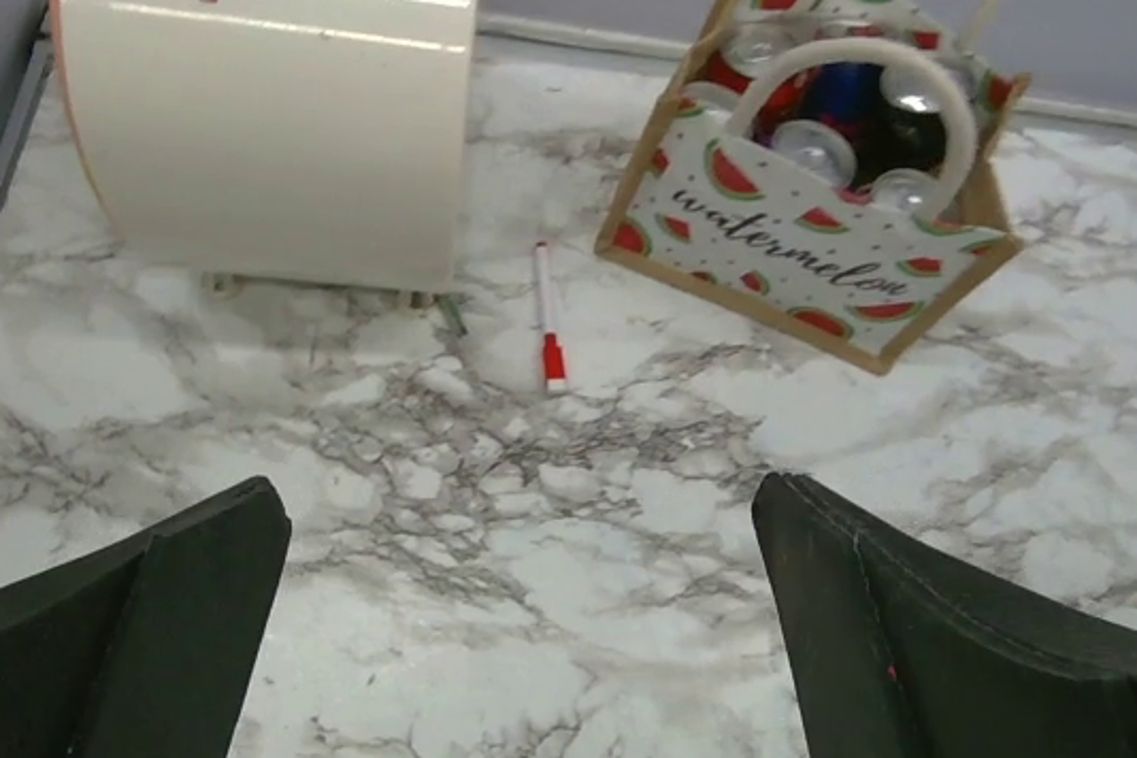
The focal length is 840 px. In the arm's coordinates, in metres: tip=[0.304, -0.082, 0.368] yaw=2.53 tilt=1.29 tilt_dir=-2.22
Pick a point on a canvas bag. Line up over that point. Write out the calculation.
Canvas bag: pixel (714, 218)
Where the gripper would land: (463, 671)
Error right in the picture ≈ 0.140 m
Error up in the picture ≈ 0.260 m
Picture right, in the arm's axes = (cos(yaw), sin(yaw)) = (cos(2.53), sin(2.53)) = (-0.819, 0.574)
Picture up, in the arm's axes = (-sin(yaw), cos(yaw)) = (-0.574, -0.819)
Move = error right × picture right + error up × picture up = 0.140 × (-0.819, 0.574) + 0.260 × (-0.574, -0.819) = (-0.264, -0.133) m
Target = tip + move = (0.304, -0.082) + (-0.264, -0.133) = (0.040, -0.215) m
Length of the move = √((-0.264)² + (-0.133)²) = 0.296 m
Lined up before the move (within 0.02 m)? 0.296 ≥ 0.02, so no
